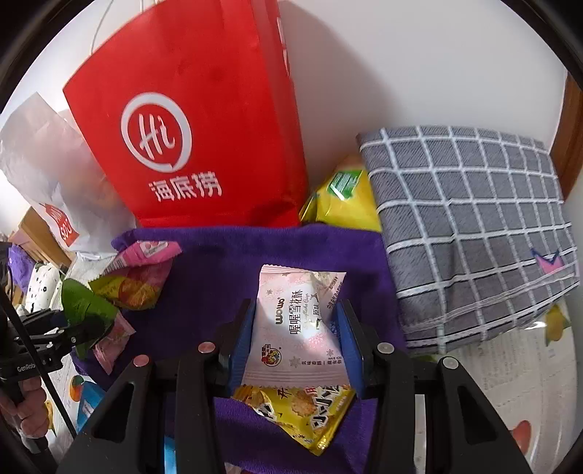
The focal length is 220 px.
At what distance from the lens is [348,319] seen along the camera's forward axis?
0.305 ft

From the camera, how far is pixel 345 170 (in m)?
0.235

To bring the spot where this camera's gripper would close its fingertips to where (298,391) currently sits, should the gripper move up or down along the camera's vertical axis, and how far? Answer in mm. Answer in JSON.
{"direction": "down", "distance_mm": 49}

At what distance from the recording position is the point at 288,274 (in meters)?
0.122

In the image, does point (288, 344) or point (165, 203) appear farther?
point (165, 203)

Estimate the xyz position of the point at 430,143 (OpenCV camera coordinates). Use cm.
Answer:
(14.8, -11.5, 19.5)

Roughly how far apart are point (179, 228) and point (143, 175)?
0.264ft

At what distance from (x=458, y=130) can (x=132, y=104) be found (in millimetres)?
340

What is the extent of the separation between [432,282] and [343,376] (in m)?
0.111

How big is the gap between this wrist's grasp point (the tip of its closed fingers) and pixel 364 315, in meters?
0.063

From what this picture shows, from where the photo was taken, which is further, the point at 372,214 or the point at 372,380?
the point at 372,214

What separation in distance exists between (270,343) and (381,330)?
0.091 meters

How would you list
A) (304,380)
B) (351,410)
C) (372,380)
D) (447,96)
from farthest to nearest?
(447,96), (351,410), (304,380), (372,380)

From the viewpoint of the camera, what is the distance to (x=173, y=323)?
7.90 inches

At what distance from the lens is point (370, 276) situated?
178 mm

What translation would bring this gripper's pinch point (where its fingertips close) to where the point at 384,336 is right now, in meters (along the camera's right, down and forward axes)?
(0.063, 0.027, 0.014)

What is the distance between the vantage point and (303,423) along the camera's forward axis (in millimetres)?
107

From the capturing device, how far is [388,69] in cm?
17.5

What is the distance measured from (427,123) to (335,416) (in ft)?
1.045

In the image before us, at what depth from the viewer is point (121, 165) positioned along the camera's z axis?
0.582 ft

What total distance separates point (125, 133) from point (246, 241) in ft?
0.562

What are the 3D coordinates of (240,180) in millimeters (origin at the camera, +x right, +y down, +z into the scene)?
(-49, -60, 189)

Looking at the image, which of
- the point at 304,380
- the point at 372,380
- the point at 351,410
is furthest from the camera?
the point at 351,410

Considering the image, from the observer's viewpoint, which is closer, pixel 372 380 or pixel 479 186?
pixel 372 380

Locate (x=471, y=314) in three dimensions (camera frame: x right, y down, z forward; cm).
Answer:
(14.3, 5.4, 13.6)

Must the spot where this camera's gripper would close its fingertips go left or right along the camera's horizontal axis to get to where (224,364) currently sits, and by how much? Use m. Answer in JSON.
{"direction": "left", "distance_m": 0.025}

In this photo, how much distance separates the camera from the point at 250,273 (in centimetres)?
22.6
